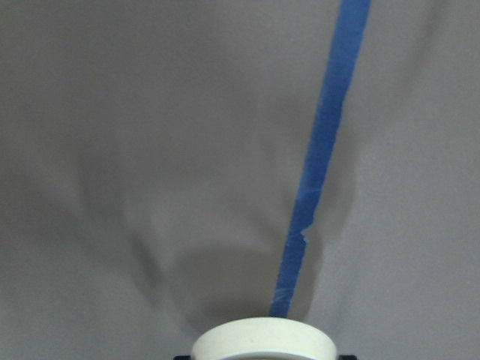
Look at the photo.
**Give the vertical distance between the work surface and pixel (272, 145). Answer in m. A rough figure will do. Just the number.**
0.00

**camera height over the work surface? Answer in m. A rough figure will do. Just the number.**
0.14

